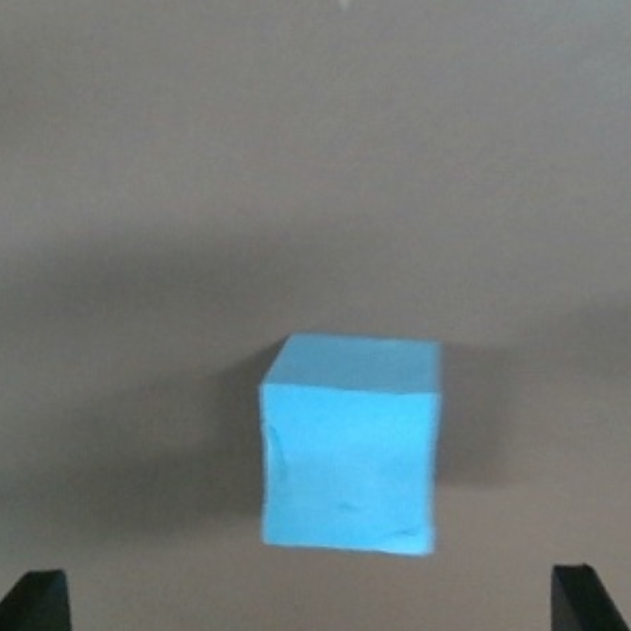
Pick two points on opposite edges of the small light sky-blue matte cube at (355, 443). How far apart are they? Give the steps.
Physical size ~ 5.6 cm
Edges: (264, 439), (433, 447)
Size in pixels = sqrt((433 - 264)**2 + (447 - 439)**2) = 169 px
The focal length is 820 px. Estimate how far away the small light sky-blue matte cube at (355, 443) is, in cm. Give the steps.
Depth = focal length * physical size / size in pixels = 820 * 5.6 / 169 = 27.2 cm
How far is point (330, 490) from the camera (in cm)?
27.2
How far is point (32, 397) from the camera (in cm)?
34.6
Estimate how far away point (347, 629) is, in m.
0.366
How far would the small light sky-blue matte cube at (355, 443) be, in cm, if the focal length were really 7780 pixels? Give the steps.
Depth = focal length * physical size / size in pixels = 7780 * 5.6 / 169 = 257.8 cm
